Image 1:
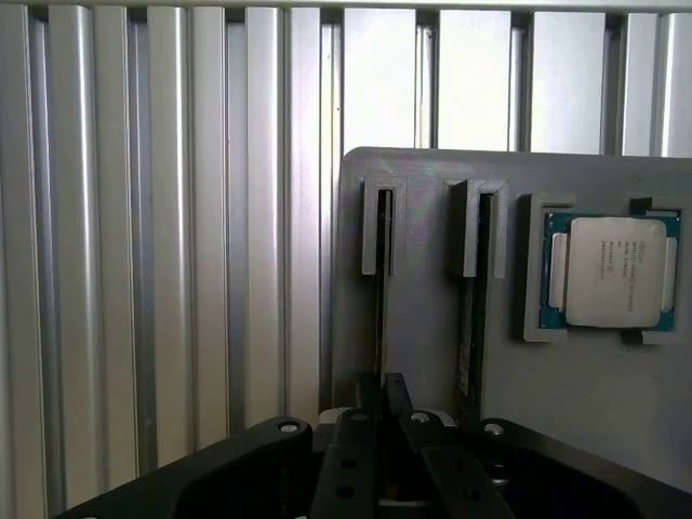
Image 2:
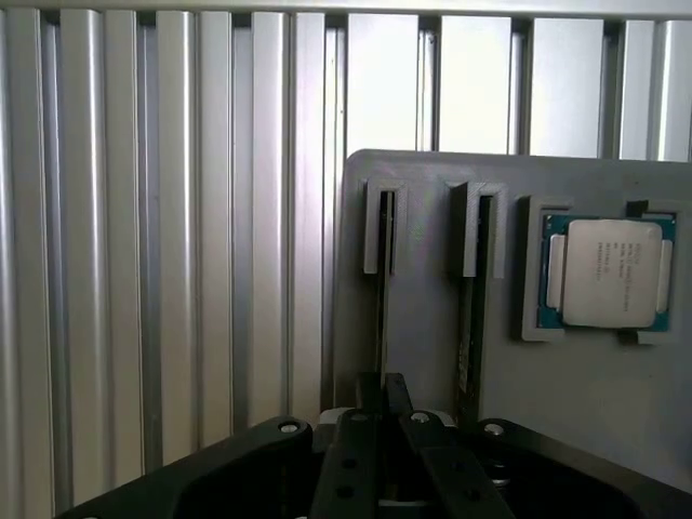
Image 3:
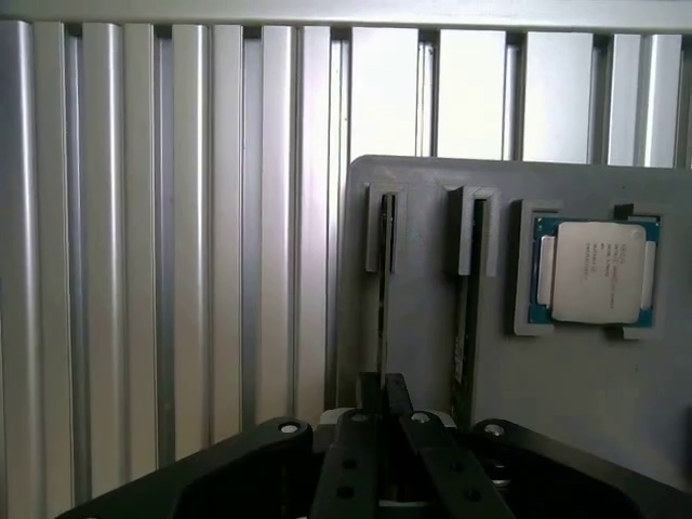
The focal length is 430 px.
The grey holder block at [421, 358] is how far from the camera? 7 inches.
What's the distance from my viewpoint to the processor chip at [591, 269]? 7 inches.
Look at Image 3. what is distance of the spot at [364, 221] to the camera 7 inches.
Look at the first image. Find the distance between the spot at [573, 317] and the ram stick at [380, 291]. 3 inches.
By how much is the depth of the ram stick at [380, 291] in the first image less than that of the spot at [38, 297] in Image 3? 1 inch.
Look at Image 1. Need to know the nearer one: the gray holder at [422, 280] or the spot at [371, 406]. The spot at [371, 406].
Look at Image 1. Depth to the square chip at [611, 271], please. 6 inches.
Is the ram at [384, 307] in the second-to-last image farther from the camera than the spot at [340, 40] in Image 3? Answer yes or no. No.
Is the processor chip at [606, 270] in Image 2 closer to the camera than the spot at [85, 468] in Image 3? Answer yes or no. Yes.
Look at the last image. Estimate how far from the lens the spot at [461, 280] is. 7 inches.
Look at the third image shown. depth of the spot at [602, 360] 7 inches.
